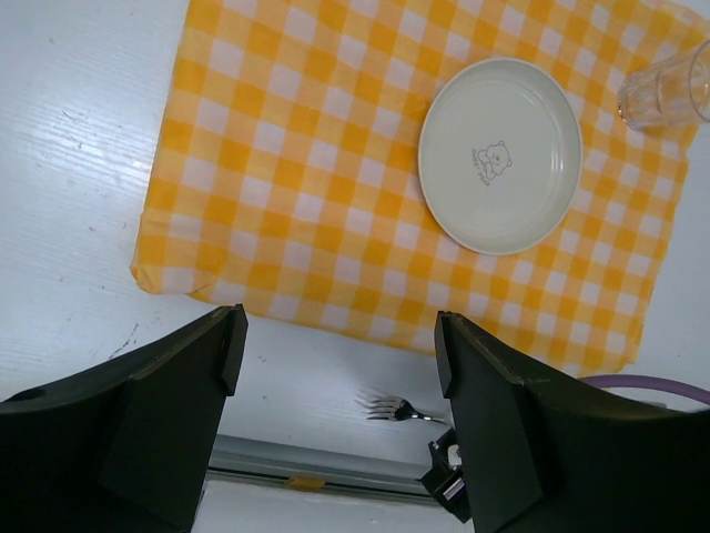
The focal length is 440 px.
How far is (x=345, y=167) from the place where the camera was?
419 millimetres

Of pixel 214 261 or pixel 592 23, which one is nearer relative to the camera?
pixel 214 261

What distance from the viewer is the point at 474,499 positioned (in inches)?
4.32

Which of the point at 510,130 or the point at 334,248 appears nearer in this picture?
the point at 334,248

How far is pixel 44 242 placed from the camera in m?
0.36

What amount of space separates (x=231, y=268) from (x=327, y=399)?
17.2 cm

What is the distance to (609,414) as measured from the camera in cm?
6.3

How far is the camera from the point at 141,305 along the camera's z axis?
1.267 feet

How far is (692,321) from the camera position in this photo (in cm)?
60.1

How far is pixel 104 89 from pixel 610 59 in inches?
20.71

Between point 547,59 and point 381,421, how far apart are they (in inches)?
17.05

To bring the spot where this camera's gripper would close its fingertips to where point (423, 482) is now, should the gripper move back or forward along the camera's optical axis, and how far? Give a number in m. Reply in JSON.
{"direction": "forward", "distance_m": 0.203}

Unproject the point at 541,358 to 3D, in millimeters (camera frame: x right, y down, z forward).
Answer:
(222, 104, 516)

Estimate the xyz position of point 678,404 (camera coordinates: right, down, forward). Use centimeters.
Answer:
(46.3, 19.2, 61.6)

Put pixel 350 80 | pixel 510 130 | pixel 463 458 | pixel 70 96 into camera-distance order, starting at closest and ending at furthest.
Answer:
1. pixel 463 458
2. pixel 70 96
3. pixel 350 80
4. pixel 510 130

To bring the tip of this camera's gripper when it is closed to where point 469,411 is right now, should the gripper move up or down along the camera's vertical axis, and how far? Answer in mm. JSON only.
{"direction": "down", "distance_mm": 21}

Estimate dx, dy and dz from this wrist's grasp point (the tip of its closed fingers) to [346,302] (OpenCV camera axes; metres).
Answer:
(-0.002, 0.015, 0.278)

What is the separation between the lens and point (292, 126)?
0.40 m

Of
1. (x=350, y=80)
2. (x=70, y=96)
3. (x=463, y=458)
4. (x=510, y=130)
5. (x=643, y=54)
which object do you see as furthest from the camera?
(x=643, y=54)

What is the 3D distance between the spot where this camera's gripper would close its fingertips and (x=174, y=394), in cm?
6.1

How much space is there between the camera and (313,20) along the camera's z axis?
1.272ft

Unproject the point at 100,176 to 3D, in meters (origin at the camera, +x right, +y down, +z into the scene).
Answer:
(-0.213, -0.079, 0.362)

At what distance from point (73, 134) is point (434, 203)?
328mm

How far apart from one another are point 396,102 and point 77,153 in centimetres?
28.6

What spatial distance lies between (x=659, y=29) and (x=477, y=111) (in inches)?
10.25

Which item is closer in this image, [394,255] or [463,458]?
[463,458]

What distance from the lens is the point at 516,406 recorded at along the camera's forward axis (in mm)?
80
